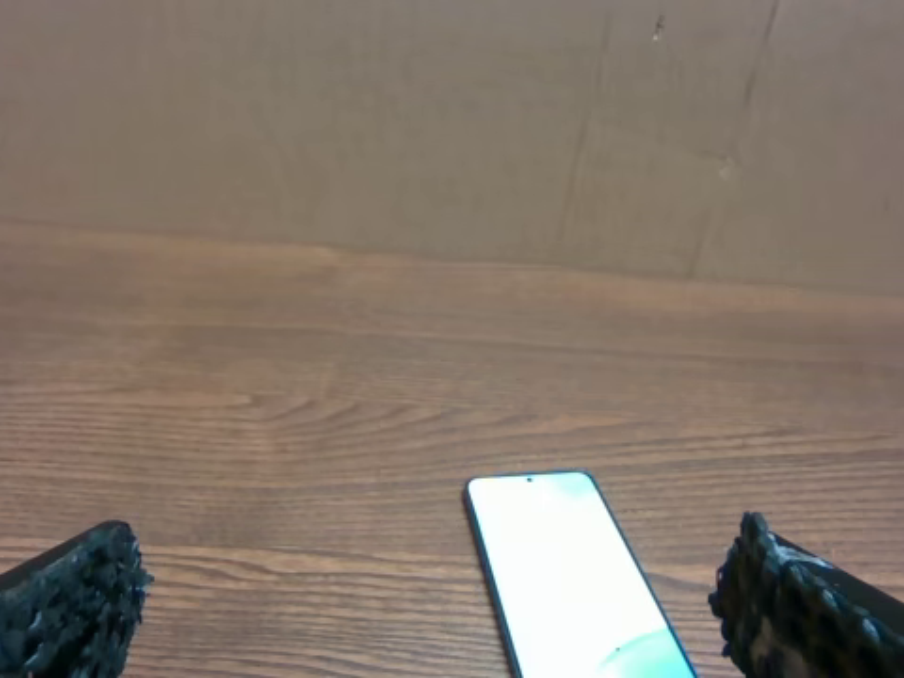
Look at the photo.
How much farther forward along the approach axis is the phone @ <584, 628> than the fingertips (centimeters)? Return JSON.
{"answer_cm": 11}
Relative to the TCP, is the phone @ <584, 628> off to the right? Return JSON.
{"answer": true}
